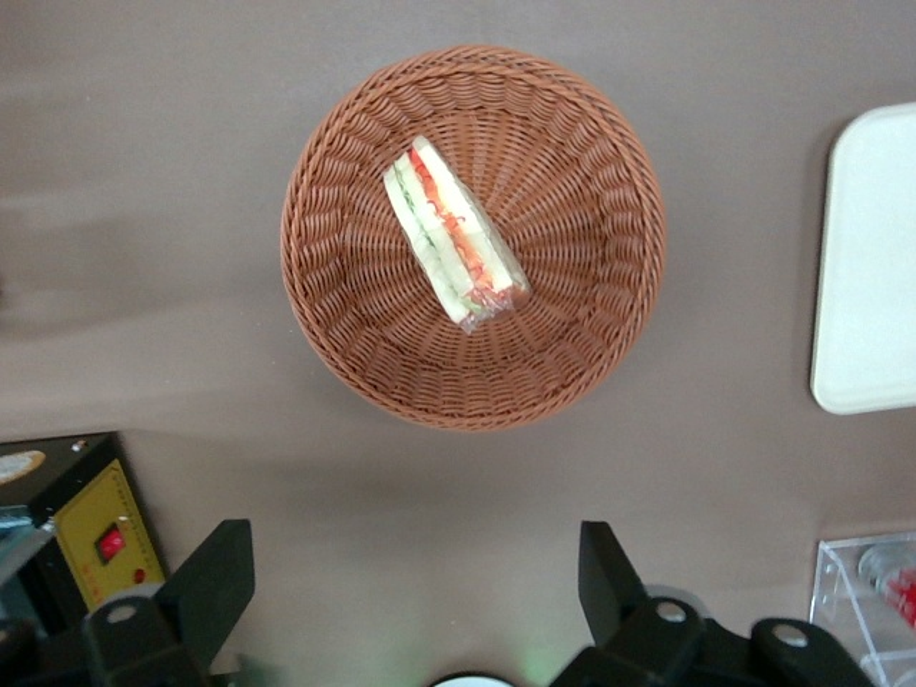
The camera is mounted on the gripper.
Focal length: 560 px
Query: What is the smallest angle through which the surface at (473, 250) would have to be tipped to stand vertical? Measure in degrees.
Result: approximately 48 degrees
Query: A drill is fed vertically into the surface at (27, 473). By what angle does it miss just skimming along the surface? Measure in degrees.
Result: approximately 1 degree
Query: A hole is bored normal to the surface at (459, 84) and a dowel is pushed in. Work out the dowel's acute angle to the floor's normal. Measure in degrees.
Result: approximately 63 degrees
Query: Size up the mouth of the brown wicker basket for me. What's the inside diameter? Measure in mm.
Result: approximately 272 mm
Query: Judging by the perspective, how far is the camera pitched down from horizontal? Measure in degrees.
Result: approximately 70 degrees
